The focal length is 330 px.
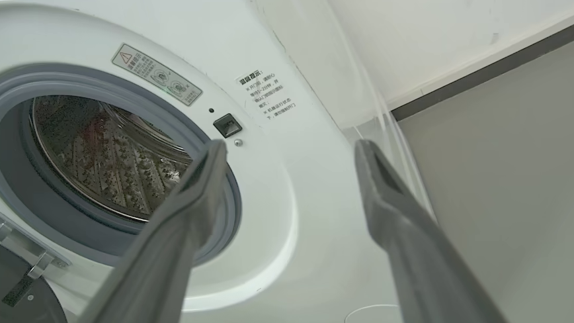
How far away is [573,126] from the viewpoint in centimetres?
63.0

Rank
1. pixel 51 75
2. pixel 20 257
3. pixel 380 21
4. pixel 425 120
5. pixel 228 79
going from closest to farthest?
pixel 228 79 → pixel 51 75 → pixel 20 257 → pixel 380 21 → pixel 425 120

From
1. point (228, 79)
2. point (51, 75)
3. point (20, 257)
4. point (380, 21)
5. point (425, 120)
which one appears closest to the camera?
point (228, 79)

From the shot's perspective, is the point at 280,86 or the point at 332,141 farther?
the point at 332,141

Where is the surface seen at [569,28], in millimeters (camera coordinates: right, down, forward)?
(686, -322, 740)

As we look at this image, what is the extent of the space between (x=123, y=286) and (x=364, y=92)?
1.802 ft

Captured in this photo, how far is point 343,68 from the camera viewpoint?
0.470m

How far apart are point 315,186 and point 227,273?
0.242 metres

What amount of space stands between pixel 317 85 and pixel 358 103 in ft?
0.548

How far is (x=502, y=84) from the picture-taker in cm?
81.9

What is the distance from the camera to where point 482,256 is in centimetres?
58.0

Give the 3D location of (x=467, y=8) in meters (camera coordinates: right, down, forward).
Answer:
(0.437, -0.371, 0.749)

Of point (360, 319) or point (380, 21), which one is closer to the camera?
point (360, 319)

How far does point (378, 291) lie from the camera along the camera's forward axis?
46.4 centimetres

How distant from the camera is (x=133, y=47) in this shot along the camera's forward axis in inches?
11.08

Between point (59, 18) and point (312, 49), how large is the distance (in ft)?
0.782

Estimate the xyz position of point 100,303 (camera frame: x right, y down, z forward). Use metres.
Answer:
(-0.035, 0.027, 0.062)

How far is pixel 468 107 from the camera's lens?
33.00 inches

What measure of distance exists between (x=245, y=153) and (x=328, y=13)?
38.6 centimetres

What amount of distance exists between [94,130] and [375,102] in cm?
60.3

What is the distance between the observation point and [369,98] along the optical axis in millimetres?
584

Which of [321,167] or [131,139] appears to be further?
[131,139]

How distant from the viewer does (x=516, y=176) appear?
2.100ft
